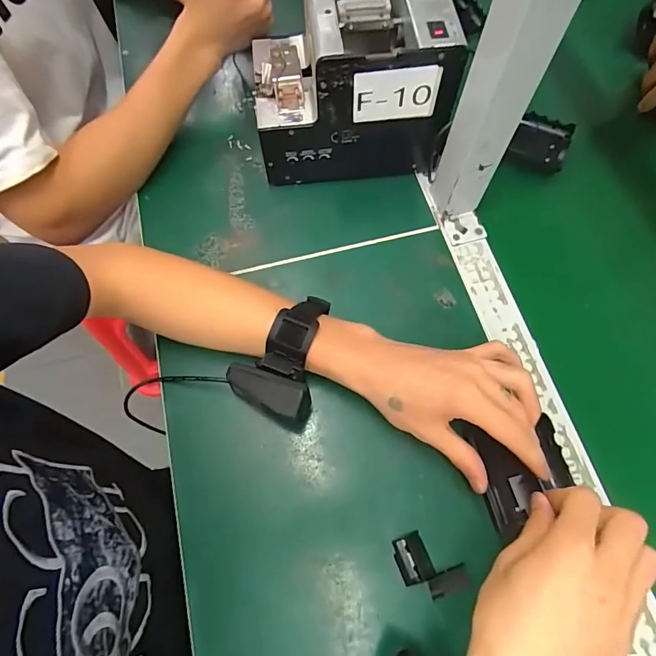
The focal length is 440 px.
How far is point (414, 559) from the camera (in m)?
0.335
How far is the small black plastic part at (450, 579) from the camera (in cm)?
33.4
